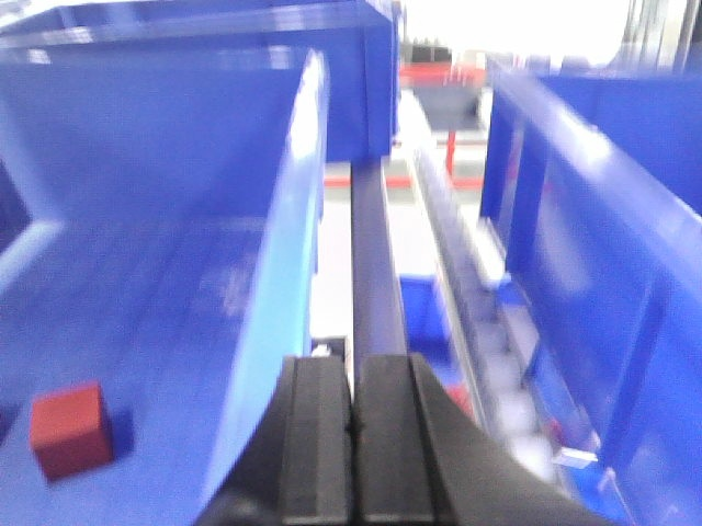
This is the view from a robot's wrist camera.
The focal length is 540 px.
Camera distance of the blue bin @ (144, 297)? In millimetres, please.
That's 452 mm.
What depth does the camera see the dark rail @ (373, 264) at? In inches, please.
I'd say 18.1 in.
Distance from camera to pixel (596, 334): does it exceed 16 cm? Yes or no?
Yes.
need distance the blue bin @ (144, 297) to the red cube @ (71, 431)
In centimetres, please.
roughly 17.0 cm
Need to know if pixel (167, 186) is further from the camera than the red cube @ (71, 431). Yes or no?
Yes.
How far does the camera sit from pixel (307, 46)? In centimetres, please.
About 56.3 cm from the camera.
